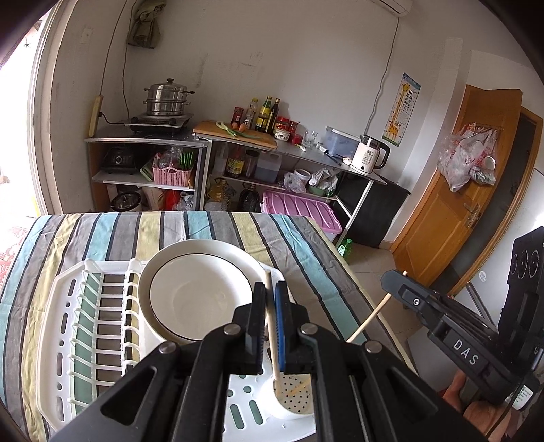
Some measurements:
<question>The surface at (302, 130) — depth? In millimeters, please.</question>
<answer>1369</answer>
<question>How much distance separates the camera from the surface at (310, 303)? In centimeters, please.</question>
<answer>33.6</answer>
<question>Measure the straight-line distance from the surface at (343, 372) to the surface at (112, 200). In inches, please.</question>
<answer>59.5</answer>
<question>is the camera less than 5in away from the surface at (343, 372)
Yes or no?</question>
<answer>yes</answer>
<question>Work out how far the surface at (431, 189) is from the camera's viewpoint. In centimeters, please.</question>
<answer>148.4</answer>
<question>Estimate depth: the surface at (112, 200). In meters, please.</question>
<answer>1.095</answer>
